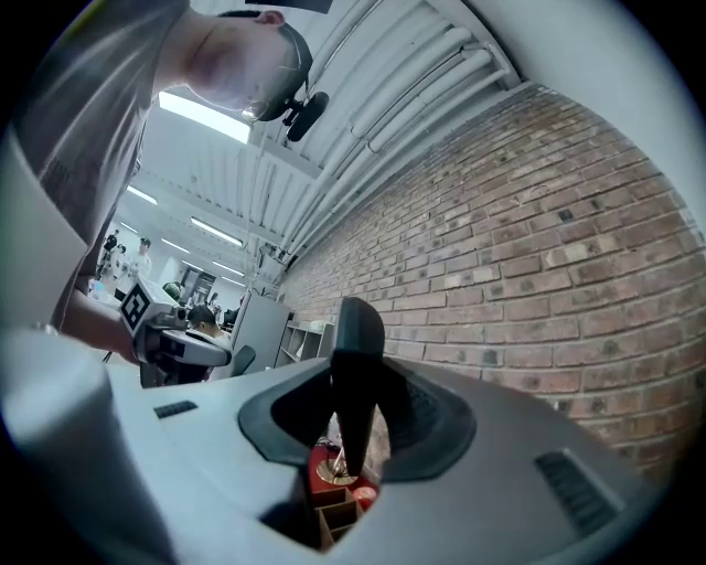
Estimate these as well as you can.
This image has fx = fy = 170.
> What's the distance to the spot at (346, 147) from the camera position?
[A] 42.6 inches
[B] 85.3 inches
A
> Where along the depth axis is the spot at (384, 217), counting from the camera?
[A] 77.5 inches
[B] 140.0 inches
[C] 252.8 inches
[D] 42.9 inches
D
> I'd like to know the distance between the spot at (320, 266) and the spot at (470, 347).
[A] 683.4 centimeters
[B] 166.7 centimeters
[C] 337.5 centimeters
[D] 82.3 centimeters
B
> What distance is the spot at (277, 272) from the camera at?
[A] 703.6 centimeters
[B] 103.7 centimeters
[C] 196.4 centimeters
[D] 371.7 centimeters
D
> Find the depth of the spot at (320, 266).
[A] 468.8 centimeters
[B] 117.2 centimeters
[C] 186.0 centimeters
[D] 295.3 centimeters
C
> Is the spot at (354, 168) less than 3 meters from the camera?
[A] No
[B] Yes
B
